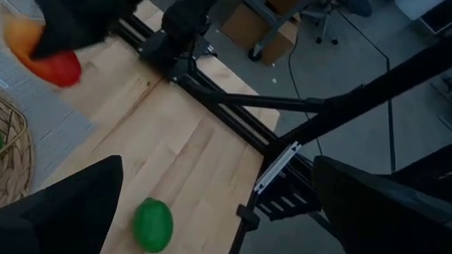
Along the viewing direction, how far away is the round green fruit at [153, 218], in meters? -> around 0.456 meters
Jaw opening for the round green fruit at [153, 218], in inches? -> around 2.6 inches
